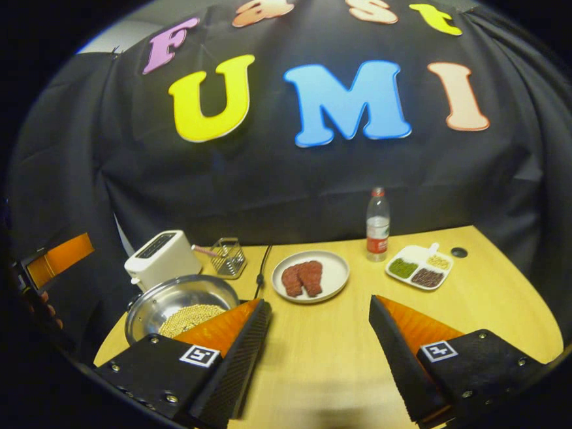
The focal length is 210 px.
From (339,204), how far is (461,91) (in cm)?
63.3

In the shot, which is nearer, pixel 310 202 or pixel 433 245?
pixel 433 245

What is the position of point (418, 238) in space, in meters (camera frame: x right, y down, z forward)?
(0.427, 0.087, 0.579)

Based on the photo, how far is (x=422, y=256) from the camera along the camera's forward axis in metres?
0.470

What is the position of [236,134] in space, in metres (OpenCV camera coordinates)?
(-0.160, -0.280, 0.601)

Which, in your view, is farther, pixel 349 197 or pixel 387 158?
pixel 349 197

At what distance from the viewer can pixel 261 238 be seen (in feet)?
2.457

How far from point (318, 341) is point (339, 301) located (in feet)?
0.418

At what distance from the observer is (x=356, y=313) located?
15.39 inches

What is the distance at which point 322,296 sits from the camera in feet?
1.437

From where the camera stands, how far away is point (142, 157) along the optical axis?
0.623 meters

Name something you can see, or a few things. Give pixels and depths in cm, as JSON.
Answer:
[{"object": "wooden table", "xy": [468, 316], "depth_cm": 25.5}, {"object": "bottle", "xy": [377, 224], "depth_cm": 50.3}]

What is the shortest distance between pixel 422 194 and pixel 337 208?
0.939ft

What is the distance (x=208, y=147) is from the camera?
2.026 feet

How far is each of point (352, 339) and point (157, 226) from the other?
2.548 ft

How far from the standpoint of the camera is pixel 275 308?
1.527 ft

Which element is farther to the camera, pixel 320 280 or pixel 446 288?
pixel 320 280

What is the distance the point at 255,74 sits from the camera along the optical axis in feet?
1.672
